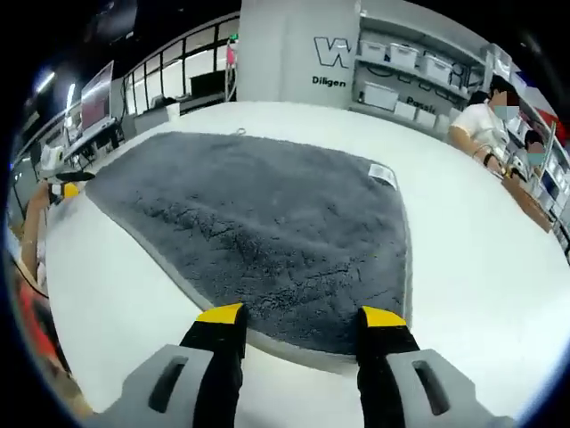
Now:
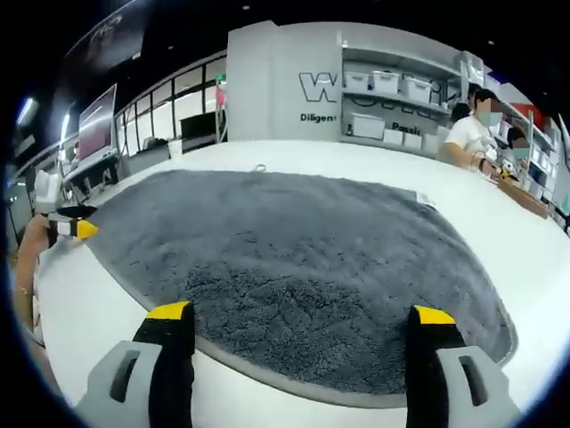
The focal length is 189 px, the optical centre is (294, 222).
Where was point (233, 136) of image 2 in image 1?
[242, 95]
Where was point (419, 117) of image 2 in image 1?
[437, 96]
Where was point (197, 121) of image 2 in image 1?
[207, 79]
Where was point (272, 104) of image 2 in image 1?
[284, 65]
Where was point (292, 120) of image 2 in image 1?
[303, 82]
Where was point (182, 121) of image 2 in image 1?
[192, 79]
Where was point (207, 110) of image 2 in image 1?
[219, 68]
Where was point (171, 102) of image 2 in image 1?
[182, 60]
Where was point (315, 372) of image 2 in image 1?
moved
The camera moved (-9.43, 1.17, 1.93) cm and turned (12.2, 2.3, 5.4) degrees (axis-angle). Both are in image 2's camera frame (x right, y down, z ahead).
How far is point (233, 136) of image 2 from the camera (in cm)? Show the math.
Same point in image 1: (242, 95)
Lens distortion: too large to triangulate
Estimated depth ≈ 256.1 cm
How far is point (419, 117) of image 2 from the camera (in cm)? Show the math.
Same point in image 1: (437, 96)
Lens distortion: too large to triangulate
Estimated depth ≈ 188.4 cm
